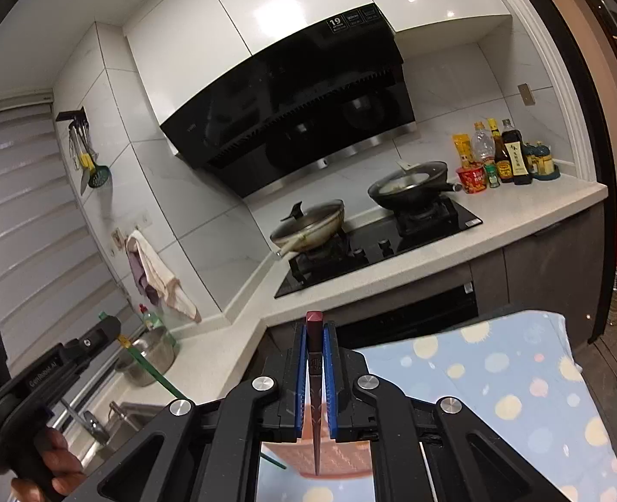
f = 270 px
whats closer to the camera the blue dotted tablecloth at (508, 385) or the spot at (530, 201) Going with the blue dotted tablecloth at (508, 385).
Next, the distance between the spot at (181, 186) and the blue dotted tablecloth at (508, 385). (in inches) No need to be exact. Approximately 44 in.
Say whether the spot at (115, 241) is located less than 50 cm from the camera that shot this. no
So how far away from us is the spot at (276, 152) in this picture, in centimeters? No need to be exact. 109 cm.
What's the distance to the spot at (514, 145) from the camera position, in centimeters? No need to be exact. 73 cm, roughly.
